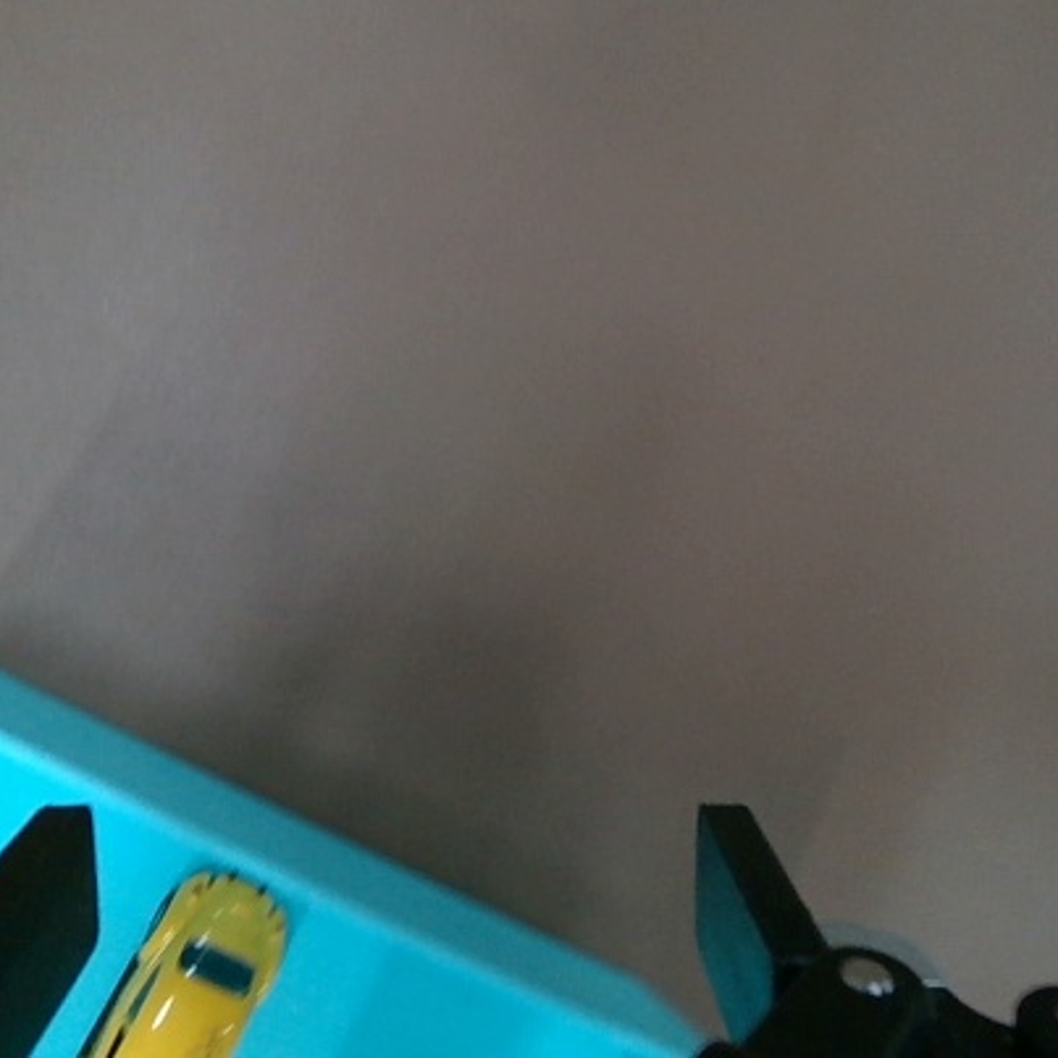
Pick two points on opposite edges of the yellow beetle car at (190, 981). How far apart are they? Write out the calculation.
Real size ≈ 4.3 cm
Edge pixels: (139, 954), (250, 1013)
Apparent size = √((250 − 139)² + (1013 − 954)²) = 126 px
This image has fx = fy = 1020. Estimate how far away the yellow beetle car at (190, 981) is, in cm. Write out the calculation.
Depth = focal length × real size ÷ apparent size = 1020 × 4.3 ÷ 126 = 34.8 cm
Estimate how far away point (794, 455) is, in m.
0.434
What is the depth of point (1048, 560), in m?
0.461
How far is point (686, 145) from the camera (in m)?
0.430
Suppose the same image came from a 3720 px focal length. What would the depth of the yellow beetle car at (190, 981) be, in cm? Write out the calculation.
Depth = focal length × real size ÷ apparent size = 3720 × 4.3 ÷ 126 = 127.0 cm
